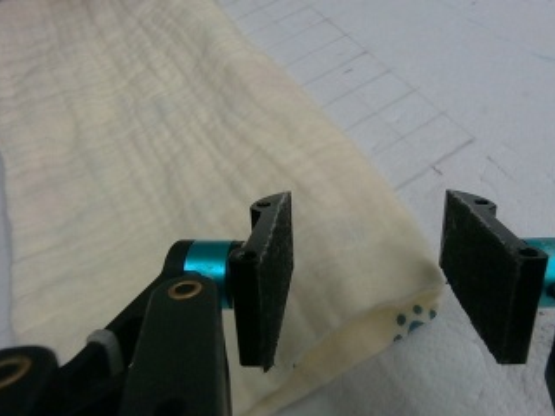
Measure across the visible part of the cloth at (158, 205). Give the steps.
Real size ≈ 16.8 cm
Edges: (8, 219), (385, 184)
Apparent size = √((385 - 8)² + (219 - 184)²) = 379 px
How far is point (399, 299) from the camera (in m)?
0.125
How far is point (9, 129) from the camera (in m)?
0.202
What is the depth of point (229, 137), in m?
0.179
